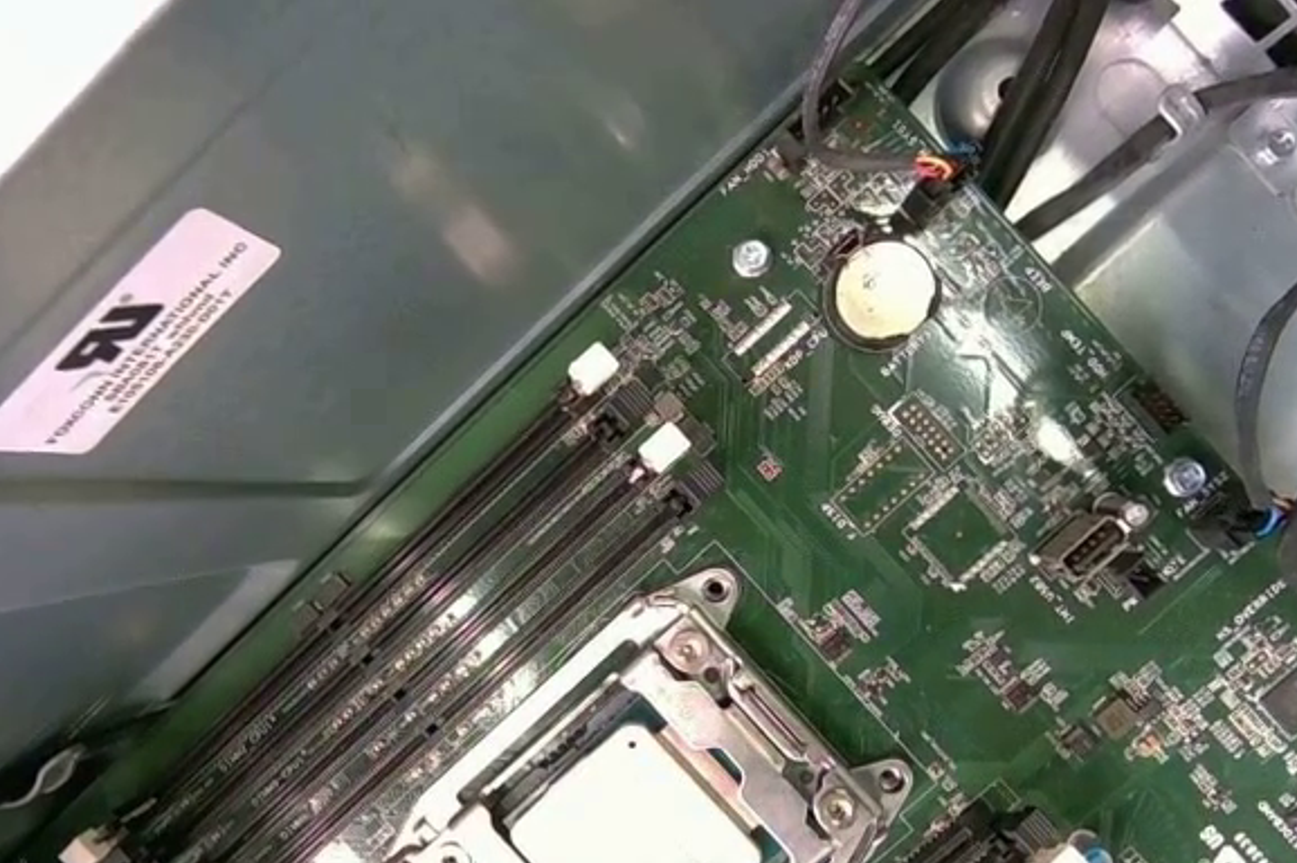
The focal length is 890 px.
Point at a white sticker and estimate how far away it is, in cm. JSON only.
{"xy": [205, 261], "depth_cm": 8.1}
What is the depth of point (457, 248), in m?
0.122
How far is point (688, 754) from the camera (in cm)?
18.6
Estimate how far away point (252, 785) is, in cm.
19.9
